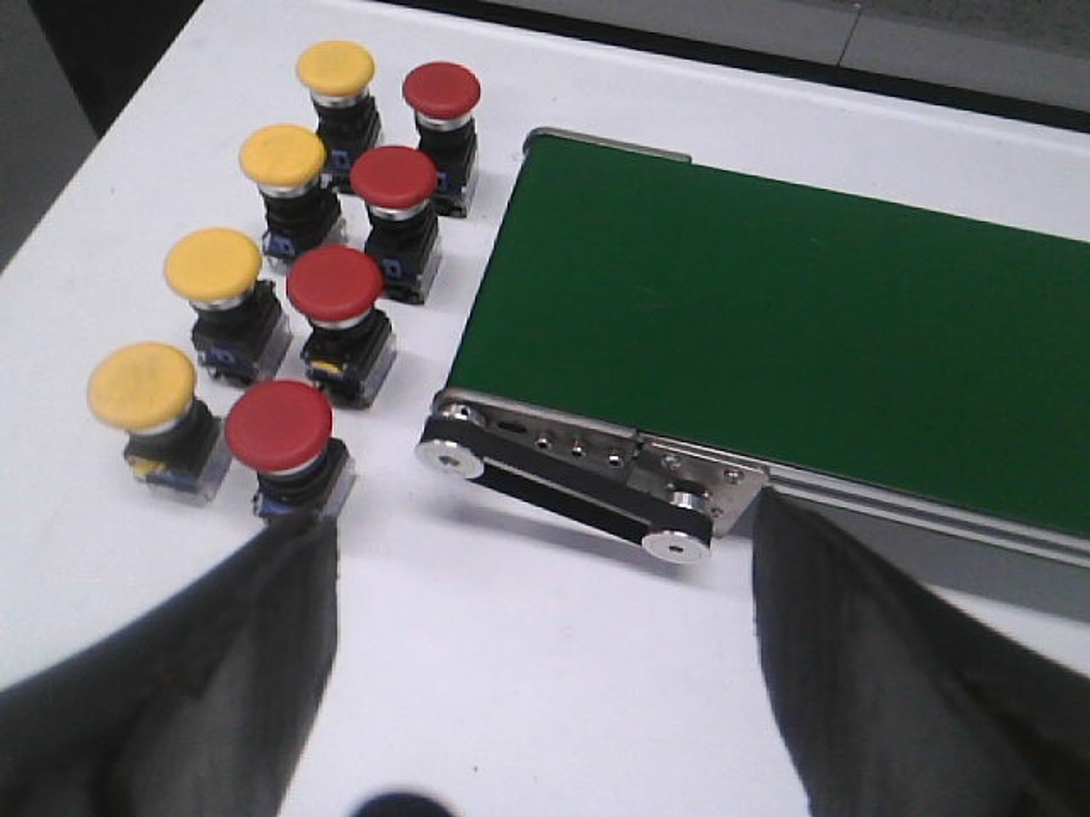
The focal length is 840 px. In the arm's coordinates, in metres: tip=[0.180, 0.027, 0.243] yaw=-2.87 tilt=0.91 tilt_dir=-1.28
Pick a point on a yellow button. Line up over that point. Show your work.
Yellow button: at (142, 387)
Where the gripper would land: (531, 789)
Offset right in the picture ≈ -0.148 m
Offset up in the picture ≈ 0.124 m
Picture right, in the arm's axes = (cos(yaw), sin(yaw)) = (cos(-2.87), sin(-2.87)) = (-0.963, -0.268)
Picture up, in the arm's axes = (-sin(yaw), cos(yaw)) = (0.268, -0.963)
Move = offset right * picture right + offset up * picture up = -0.148 * (-0.963, -0.268) + 0.124 * (0.268, -0.963) = (0.176, -0.080) m
New position = tip + move = (0.180, 0.027) + (0.176, -0.080) = (0.356, -0.053) m
Length of the move = sqrt(0.176^2 + (-0.080)^2) = 0.193 m
Lined up before the move (within 0.02 m)? 0.193 >= 0.02, so no
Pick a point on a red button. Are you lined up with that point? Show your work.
Red button: at (281, 421)
Where the gripper would land: (531, 789)
Offset right in the picture ≈ -0.094 m
Offset up in the picture ≈ 0.112 m
Picture right, in the arm's axes = (cos(yaw), sin(yaw)) = (cos(-2.87), sin(-2.87)) = (-0.963, -0.268)
Picture up, in the arm's axes = (-sin(yaw), cos(yaw)) = (0.268, -0.963)
Move = offset right * picture right + offset up * picture up = -0.094 * (-0.963, -0.268) + 0.112 * (0.268, -0.963) = (0.121, -0.083) m
New position = tip + move = (0.180, 0.027) + (0.121, -0.083) = (0.301, -0.056) m
Length of the move = sqrt(0.121^2 + (-0.083)^2) = 0.147 m
Lined up (within 0.02 m)? 0.147 >= 0.02, so no
